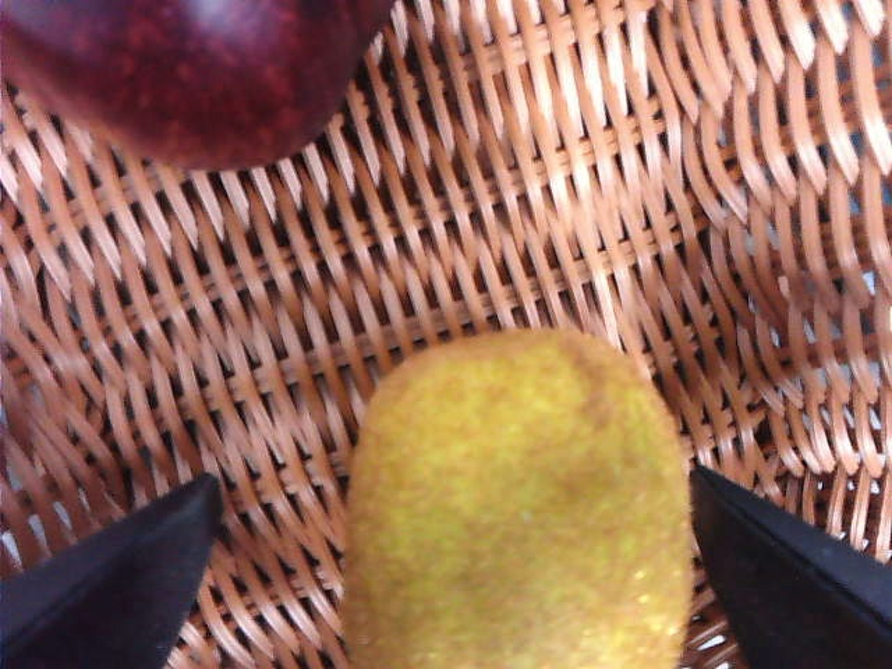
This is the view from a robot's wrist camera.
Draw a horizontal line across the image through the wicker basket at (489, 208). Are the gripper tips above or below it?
The gripper tips appear below the wicker basket at (489, 208) in the image.
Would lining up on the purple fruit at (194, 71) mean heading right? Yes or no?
No
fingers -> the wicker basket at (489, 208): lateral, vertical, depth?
Move the gripper 0.6 cm right, 4.9 cm up and 2.8 cm forward.
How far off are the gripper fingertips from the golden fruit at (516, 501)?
3.6 cm in a straight line.
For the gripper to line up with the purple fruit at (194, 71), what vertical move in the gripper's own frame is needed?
7.4 cm up in the tool frame.
